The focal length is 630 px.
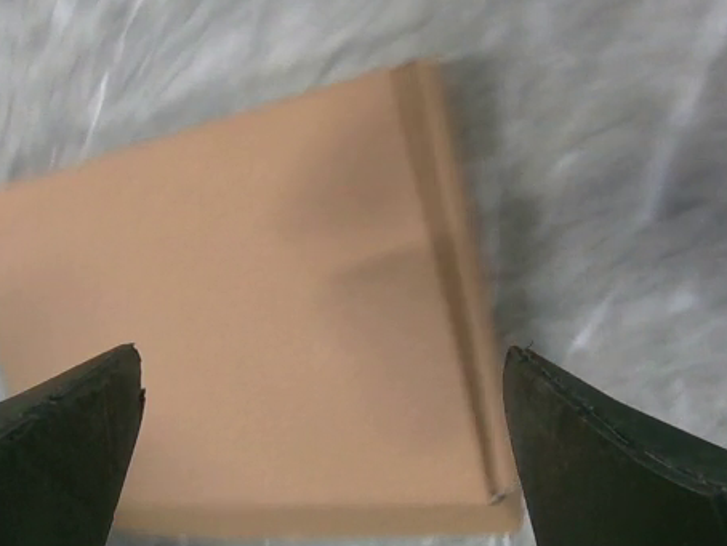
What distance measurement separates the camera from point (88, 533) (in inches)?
4.58

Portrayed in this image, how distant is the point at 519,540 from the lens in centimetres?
22.9

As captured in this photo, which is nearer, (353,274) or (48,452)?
(48,452)

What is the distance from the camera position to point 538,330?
20.6 centimetres

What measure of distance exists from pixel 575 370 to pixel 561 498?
0.101 m

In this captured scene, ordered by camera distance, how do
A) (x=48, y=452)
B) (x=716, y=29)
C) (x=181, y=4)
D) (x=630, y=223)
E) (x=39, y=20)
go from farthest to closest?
(x=39, y=20) → (x=181, y=4) → (x=630, y=223) → (x=716, y=29) → (x=48, y=452)

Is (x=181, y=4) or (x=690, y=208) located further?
(x=181, y=4)

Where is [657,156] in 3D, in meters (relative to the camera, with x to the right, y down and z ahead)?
(0.083, -0.033, 0.181)

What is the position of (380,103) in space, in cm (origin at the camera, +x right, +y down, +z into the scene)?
(0.4, -4.5, 17.0)

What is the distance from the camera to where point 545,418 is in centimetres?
12.1

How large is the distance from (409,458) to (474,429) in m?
0.024

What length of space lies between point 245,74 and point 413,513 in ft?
0.521

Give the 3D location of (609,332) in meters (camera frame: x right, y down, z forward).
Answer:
(0.077, 0.019, 0.199)

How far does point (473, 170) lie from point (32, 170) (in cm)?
18.7

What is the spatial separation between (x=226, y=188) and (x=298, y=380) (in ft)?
0.212

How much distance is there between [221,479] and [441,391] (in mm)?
93

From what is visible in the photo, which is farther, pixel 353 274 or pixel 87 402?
pixel 353 274

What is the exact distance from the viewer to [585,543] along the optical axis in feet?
0.328

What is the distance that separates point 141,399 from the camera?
14.6cm

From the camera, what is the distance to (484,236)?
0.669ft

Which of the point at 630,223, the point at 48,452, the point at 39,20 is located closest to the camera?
the point at 48,452

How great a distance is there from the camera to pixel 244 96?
0.220 m

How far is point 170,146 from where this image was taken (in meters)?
0.193
